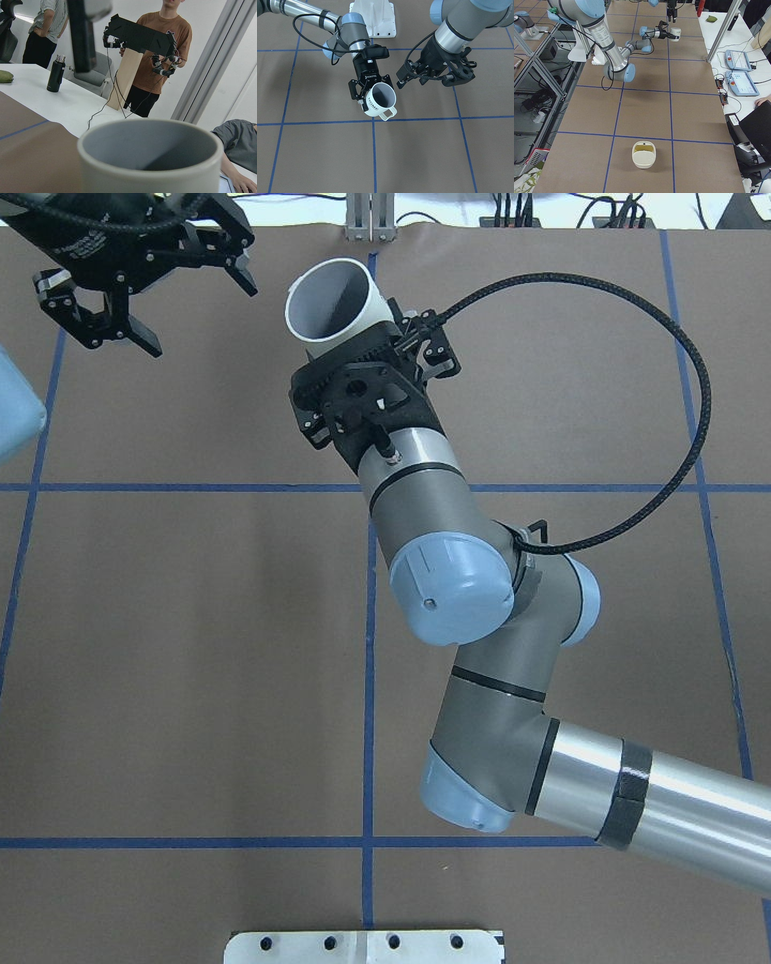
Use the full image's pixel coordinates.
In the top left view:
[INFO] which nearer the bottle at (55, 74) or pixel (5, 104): pixel (5, 104)
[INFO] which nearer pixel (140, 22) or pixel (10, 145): pixel (10, 145)
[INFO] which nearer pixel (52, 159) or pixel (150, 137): pixel (150, 137)
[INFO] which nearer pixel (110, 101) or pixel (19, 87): pixel (19, 87)
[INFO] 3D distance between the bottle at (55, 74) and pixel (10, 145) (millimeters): 667
